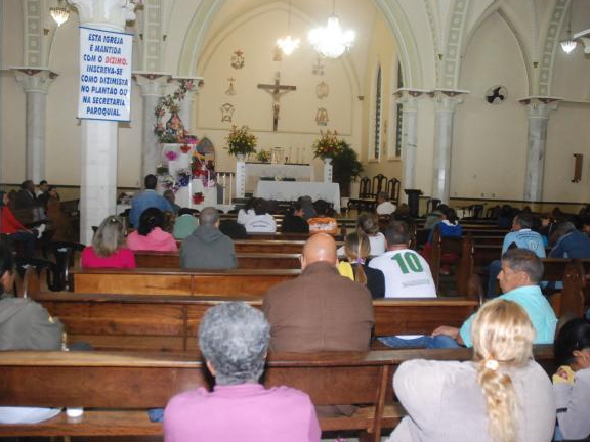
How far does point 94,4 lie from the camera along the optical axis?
8531mm

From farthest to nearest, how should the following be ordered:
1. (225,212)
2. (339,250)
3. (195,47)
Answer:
(195,47) → (225,212) → (339,250)

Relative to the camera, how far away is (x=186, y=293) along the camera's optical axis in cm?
488

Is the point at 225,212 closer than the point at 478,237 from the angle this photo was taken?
No

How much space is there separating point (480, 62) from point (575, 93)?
10.4 ft

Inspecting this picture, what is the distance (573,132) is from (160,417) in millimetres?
19157

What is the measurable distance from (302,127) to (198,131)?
4.25 metres

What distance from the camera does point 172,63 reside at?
16347 mm

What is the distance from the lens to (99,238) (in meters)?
5.10

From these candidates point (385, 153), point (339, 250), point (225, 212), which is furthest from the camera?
point (385, 153)

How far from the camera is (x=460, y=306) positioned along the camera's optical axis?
434cm

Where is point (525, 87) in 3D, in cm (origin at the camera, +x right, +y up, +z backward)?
(721, 418, -1895)

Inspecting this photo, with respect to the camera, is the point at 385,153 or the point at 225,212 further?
the point at 385,153

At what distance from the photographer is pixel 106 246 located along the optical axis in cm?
508

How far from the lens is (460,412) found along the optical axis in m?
2.13

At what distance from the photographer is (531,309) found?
3503mm

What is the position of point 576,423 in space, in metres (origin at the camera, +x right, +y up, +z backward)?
(1.22, -0.88, -2.65)

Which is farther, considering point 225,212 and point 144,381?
point 225,212

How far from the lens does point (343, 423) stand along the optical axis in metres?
3.03

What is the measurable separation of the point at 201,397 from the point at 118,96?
6813mm

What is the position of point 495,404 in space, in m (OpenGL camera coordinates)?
(0.68, -0.63, -2.07)

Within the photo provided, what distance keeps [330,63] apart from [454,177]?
8.42 meters

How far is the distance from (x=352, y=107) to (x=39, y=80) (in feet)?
42.2
